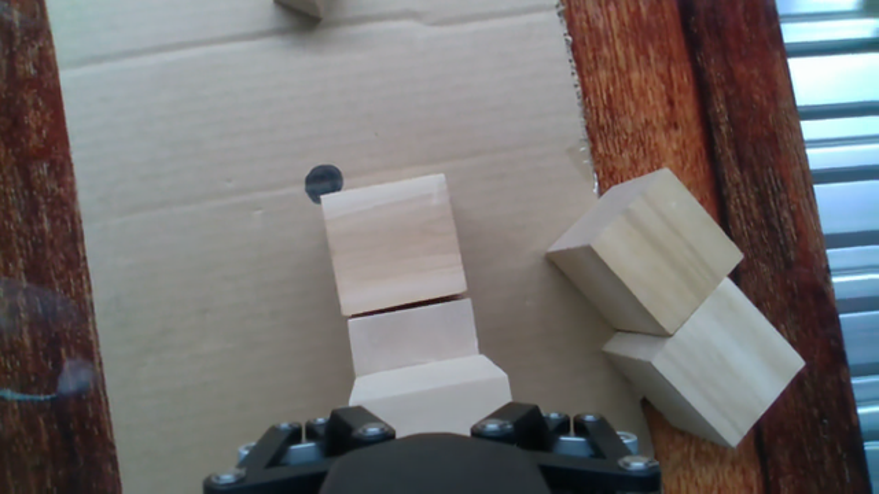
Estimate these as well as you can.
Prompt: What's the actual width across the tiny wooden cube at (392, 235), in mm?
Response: 59mm.

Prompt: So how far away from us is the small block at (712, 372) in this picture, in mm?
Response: 304mm.

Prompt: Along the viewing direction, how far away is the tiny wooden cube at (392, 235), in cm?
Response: 29.2cm.

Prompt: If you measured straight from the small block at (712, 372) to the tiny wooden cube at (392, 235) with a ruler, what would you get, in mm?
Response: 169mm.

